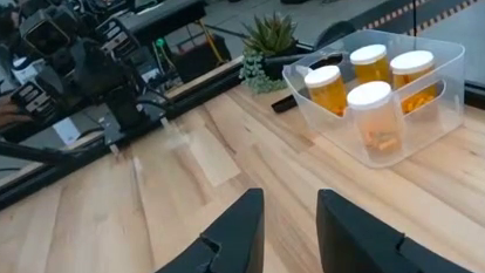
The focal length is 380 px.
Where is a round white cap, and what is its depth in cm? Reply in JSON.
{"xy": [371, 53], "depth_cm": 47.2}
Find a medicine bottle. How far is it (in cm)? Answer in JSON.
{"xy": [325, 83], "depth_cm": 46.6}
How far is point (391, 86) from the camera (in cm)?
49.2
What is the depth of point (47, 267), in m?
0.47
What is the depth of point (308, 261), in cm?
32.8
